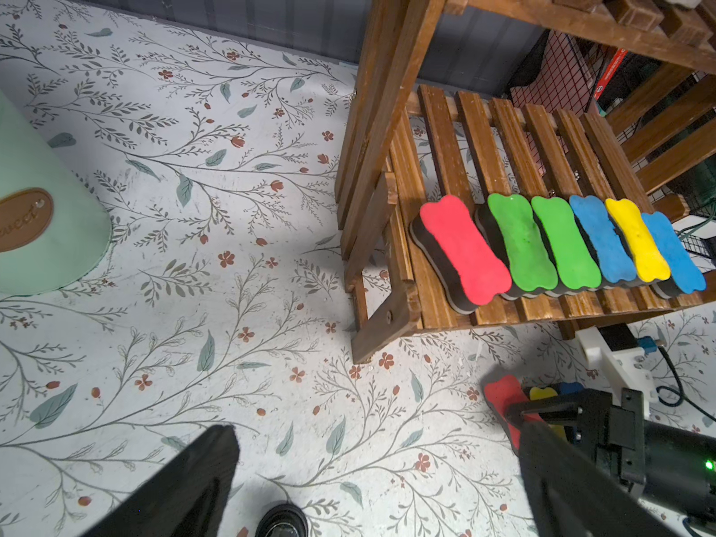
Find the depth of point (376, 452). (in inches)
~11.2 inches
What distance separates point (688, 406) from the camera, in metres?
~0.386 metres
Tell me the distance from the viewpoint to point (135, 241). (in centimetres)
~31.1 centimetres
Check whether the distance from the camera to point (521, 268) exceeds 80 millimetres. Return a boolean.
true
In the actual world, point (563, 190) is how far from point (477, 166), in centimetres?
~8.6 centimetres
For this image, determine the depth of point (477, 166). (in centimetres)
~25.0 centimetres
